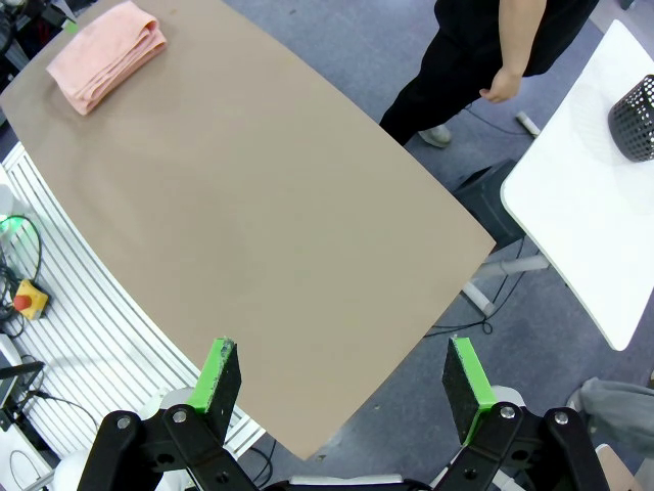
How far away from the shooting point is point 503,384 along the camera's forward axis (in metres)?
1.653

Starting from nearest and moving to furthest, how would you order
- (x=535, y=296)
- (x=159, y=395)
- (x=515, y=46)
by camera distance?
(x=515, y=46) → (x=159, y=395) → (x=535, y=296)

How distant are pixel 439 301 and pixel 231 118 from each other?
0.563 meters

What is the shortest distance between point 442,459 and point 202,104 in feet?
5.908

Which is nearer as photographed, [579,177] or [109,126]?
[109,126]

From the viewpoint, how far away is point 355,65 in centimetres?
172.1

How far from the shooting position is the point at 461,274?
72.5 cm

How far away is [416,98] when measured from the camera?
1.126 metres

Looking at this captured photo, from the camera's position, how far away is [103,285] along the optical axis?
0.771 m

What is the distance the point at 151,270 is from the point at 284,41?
1.540 meters

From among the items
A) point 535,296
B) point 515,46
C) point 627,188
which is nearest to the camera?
point 515,46

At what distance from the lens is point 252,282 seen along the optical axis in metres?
0.676

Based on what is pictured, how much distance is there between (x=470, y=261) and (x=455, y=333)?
104.7cm

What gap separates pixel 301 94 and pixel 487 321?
1.441m

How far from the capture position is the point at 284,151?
0.713m

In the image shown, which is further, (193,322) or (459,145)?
(459,145)

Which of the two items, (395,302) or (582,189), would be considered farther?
(582,189)

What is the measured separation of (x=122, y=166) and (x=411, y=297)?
0.648 m

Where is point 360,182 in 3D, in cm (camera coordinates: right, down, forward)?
(6.3, -13.7, 72.3)

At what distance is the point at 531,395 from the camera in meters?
1.660

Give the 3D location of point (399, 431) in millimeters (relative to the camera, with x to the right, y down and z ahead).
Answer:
(331, 838, 1575)

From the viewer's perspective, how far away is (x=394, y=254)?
0.713 meters

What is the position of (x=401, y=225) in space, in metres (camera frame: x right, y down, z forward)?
(0.144, -0.052, 0.721)
